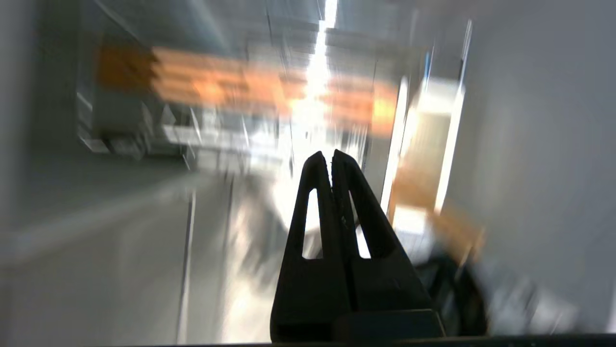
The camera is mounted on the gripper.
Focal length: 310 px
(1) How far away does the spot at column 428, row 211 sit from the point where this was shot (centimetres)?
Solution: About 40.4 cm from the camera.
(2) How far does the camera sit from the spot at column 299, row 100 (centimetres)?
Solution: 41.6 cm or so.
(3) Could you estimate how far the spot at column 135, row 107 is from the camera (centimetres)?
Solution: Depth: 43.9 cm.
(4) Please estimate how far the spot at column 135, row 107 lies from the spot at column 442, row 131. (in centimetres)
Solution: Somewhere around 42.3 cm.
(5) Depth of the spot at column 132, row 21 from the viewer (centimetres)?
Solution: 44.3 cm from the camera.
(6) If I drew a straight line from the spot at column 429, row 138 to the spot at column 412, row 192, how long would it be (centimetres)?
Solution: About 7.5 cm.
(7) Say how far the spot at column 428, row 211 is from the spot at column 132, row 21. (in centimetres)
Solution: Close to 49.0 cm.
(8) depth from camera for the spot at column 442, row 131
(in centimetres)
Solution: It's roughly 40.5 cm from the lens.
